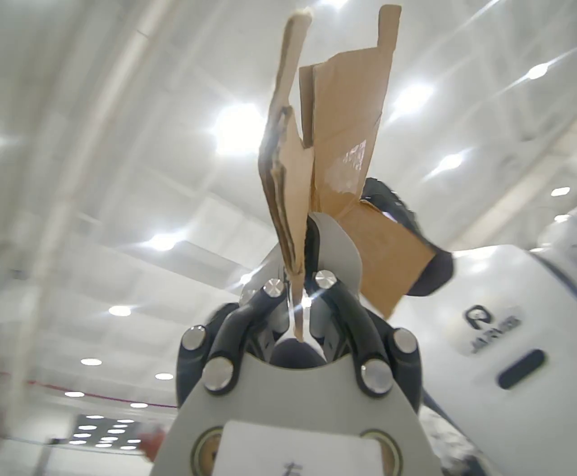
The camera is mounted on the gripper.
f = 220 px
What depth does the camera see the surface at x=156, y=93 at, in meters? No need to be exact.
Maybe 2.75 m.
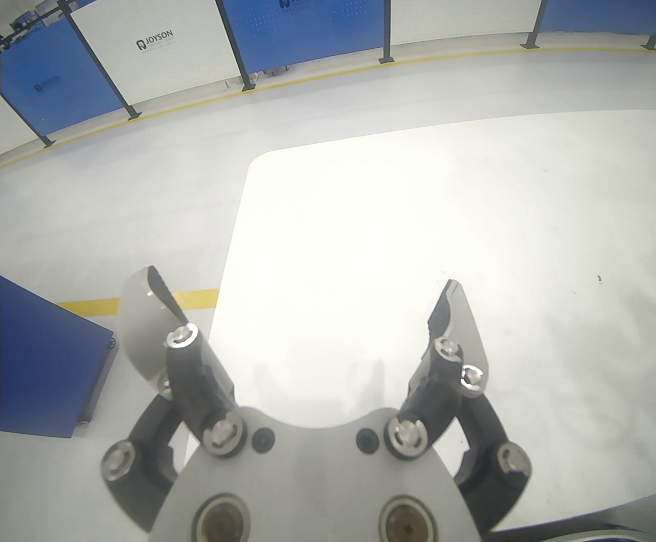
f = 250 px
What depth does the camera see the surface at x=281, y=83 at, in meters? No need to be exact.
Maybe 2.61 m.
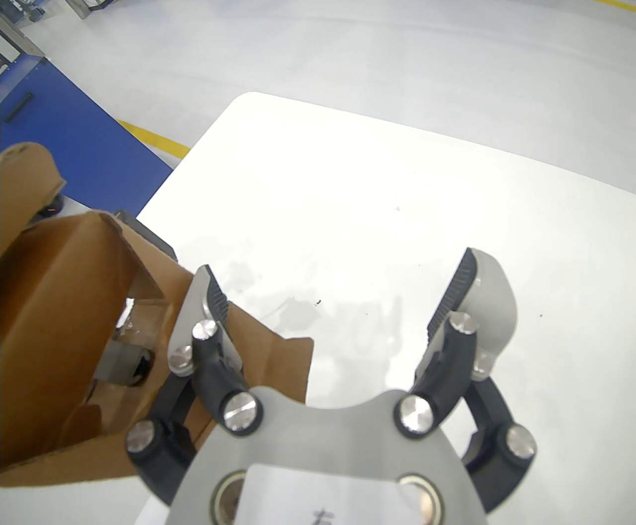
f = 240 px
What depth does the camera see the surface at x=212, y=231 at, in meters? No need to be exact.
Maybe 0.47 m.
